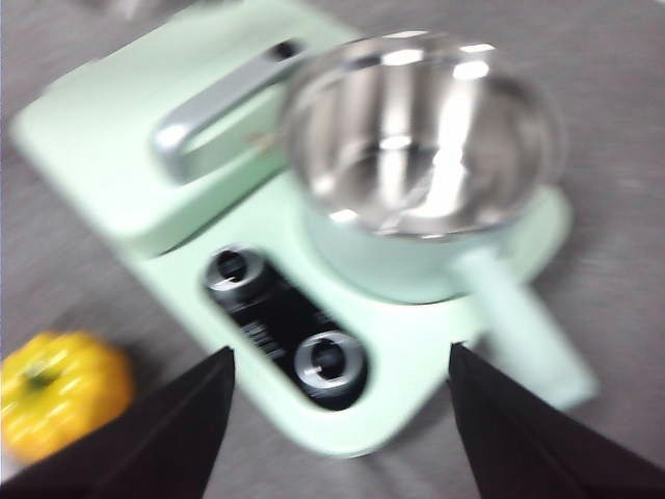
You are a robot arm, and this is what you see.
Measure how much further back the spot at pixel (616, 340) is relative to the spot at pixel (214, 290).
About 52 millimeters
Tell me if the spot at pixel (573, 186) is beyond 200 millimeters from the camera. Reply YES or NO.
YES
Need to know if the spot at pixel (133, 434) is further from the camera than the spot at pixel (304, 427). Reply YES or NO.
NO
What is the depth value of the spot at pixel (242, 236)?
About 333 millimeters
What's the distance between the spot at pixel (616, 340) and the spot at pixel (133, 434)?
About 359 millimeters
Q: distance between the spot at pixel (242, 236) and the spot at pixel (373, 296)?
About 103 millimeters
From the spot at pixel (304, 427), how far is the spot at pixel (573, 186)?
About 312 millimeters
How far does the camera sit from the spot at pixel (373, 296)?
About 307 millimeters
